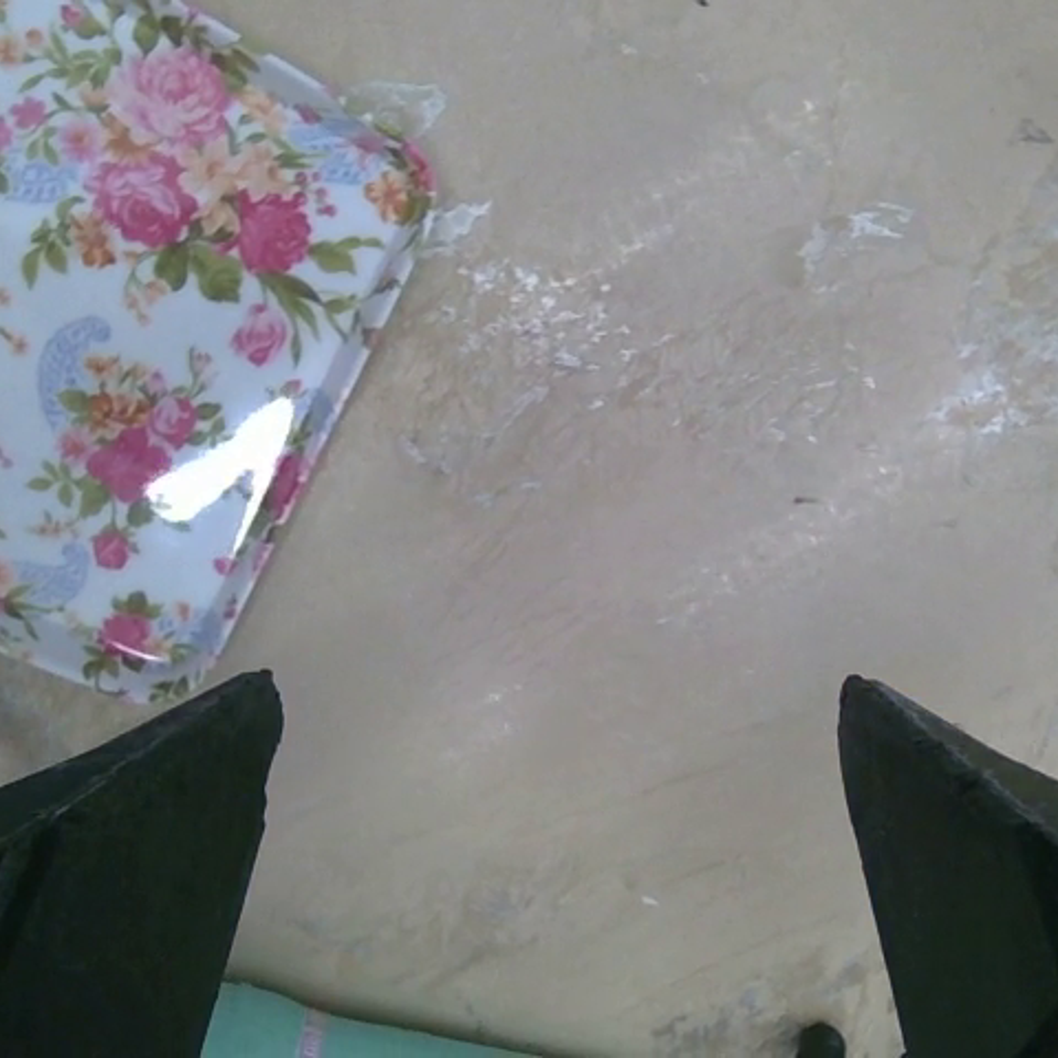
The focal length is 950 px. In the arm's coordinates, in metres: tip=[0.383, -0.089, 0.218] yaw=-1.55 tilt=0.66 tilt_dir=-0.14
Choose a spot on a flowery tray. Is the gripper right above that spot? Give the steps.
Flowery tray: at (40, 225)
Where the gripper would land: (511, 495)
Error right in the picture ≈ -0.148 m
Error up in the picture ≈ 0.090 m
Picture right, in the arm's axes = (cos(yaw), sin(yaw)) = (cos(-1.55), sin(-1.55)) = (0.021, -1.000)
Picture up, in the arm's axes = (-sin(yaw), cos(yaw)) = (1.000, 0.021)
Move = error right * picture right + error up * picture up = -0.148 * (0.021, -1.000) + 0.090 * (1.000, 0.021) = (0.087, 0.150) m
New position = tip + move = (0.383, -0.089) + (0.087, 0.150) = (0.470, 0.061) m
Distance to move = sqrt(0.087^2 + 0.150^2) = 0.173 m
Lined up (within 0.02 m)? 0.173 >= 0.02, so no
